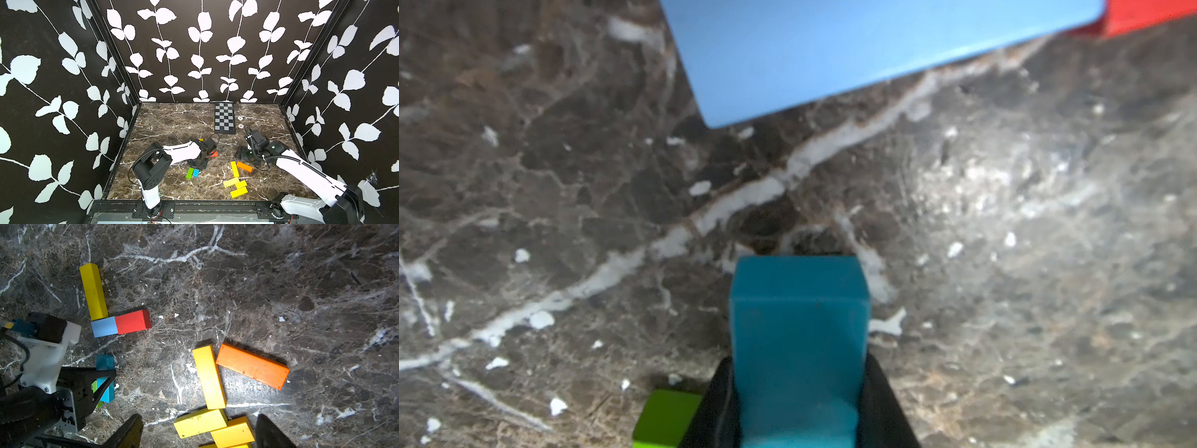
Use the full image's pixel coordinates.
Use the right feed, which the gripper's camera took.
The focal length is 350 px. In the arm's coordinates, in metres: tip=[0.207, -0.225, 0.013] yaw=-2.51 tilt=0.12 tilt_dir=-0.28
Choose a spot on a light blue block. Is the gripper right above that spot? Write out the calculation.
Light blue block: pixel (865, 8)
Spot straight below the gripper: (790, 370)
Error right in the picture ~ 0.012 m
Error up in the picture ~ 0.084 m
Picture right, in the arm's axes = (cos(yaw), sin(yaw)) = (cos(-2.51), sin(-2.51)) = (-0.807, -0.590)
Picture up, in the arm's axes = (-sin(yaw), cos(yaw)) = (0.590, -0.807)
Move = error right * picture right + error up * picture up = 0.012 * (-0.807, -0.590) + 0.084 * (0.590, -0.807) = (0.040, -0.075) m
New position = tip + move = (0.207, -0.225) + (0.040, -0.075) = (0.247, -0.300) m
Length of the move = sqrt(0.040**2 + (-0.075)**2) = 0.085 m
Lined up (within 0.02 m)? 0.085 >= 0.02, so no
